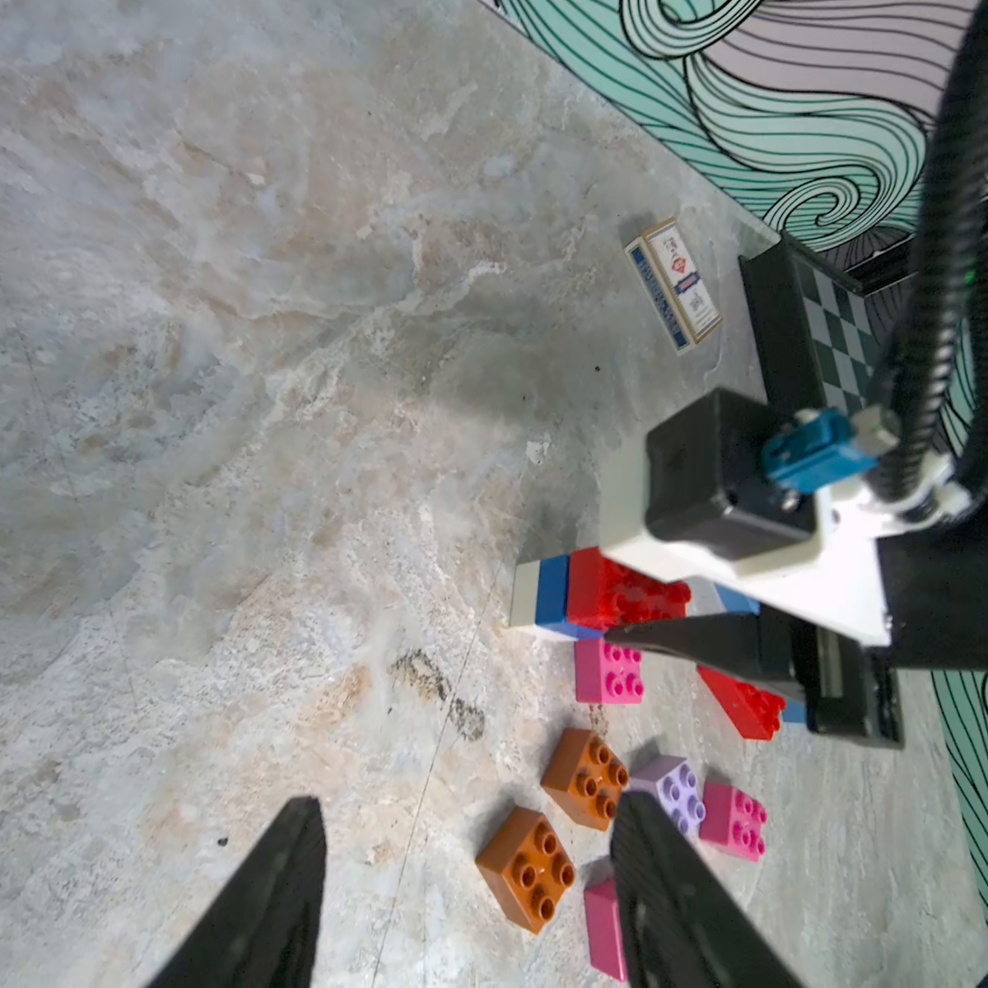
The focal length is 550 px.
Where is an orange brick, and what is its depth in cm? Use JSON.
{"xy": [523, 862], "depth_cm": 23.9}
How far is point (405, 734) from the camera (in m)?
0.242
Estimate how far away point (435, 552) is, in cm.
27.1
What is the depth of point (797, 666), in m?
0.193
